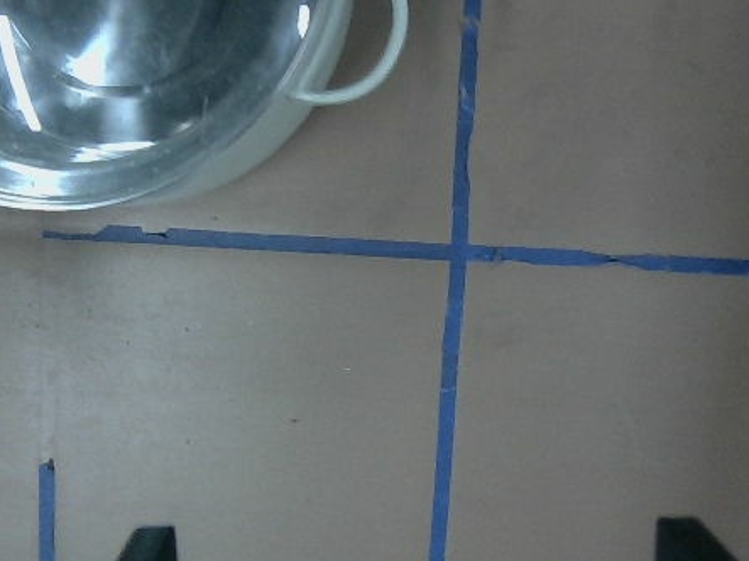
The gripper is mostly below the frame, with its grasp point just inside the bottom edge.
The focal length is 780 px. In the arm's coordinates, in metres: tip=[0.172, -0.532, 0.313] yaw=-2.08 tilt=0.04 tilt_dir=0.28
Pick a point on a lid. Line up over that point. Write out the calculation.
Lid: pixel (73, 73)
Where the gripper would land: (390, 318)
Offset right in the picture ≈ -0.163 m
Offset up in the picture ≈ 0.140 m
Picture right, in the arm's axes = (cos(yaw), sin(yaw)) = (cos(-2.08), sin(-2.08)) = (-0.487, -0.873)
Picture up, in the arm's axes = (-sin(yaw), cos(yaw)) = (0.873, -0.487)
Move = offset right * picture right + offset up * picture up = -0.163 * (-0.487, -0.873) + 0.140 * (0.873, -0.487) = (0.202, 0.074) m
Target = tip + move = (0.172, -0.532) + (0.202, 0.074) = (0.374, -0.458) m
Distance to move = sqrt(0.202^2 + 0.074^2) = 0.215 m
Already lined up (within 0.02 m)? 0.215 >= 0.02, so no
